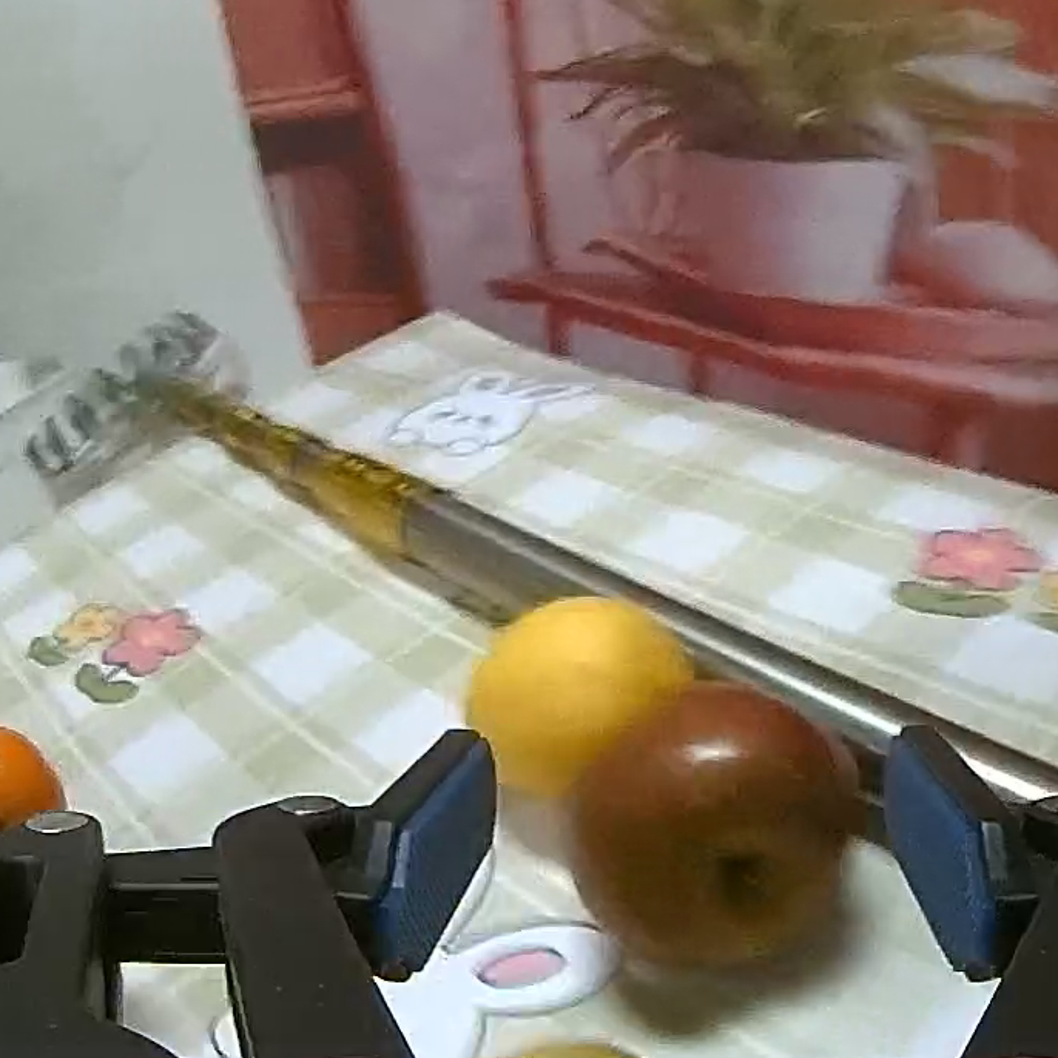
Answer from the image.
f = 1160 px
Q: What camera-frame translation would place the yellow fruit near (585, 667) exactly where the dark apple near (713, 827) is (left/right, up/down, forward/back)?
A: Right by 0.031 m, down by 0.026 m and back by 0.050 m.
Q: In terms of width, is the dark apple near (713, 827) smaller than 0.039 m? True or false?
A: False.
